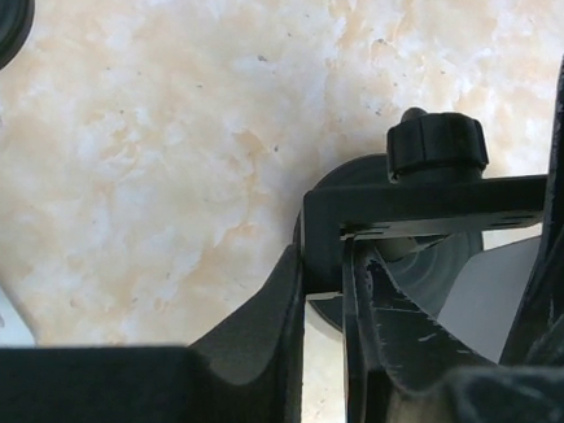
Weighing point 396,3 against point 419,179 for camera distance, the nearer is point 419,179.
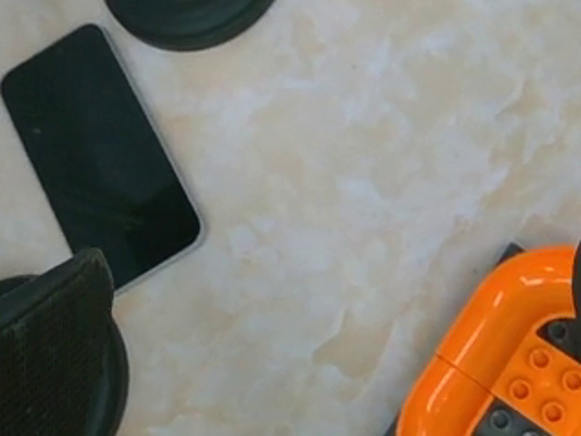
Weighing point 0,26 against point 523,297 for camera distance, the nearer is point 523,297.
